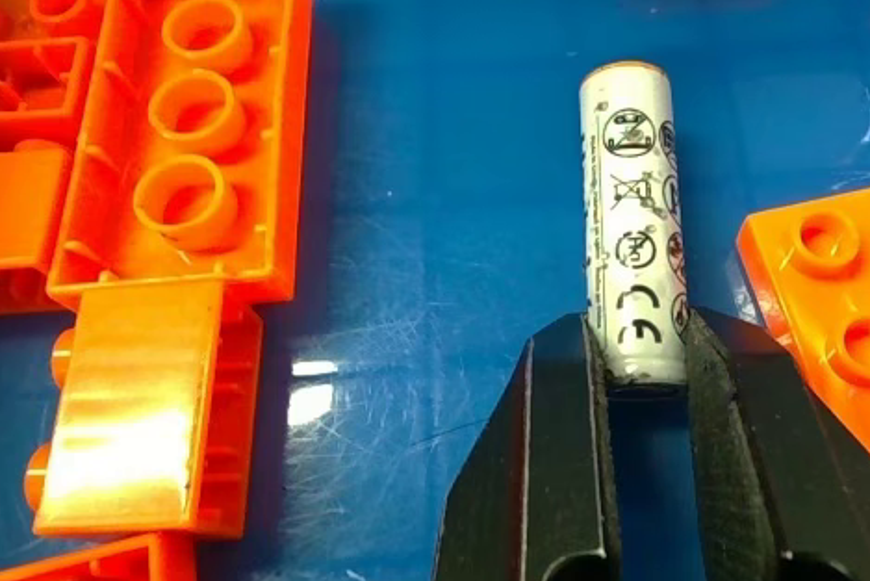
As far as I can tell, the battery at (x=635, y=262) is four inches from the camera.
